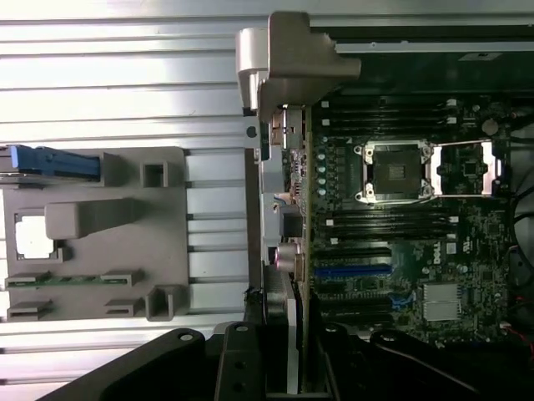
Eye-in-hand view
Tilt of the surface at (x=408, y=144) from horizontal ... 1 deg
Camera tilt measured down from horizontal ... 88 deg
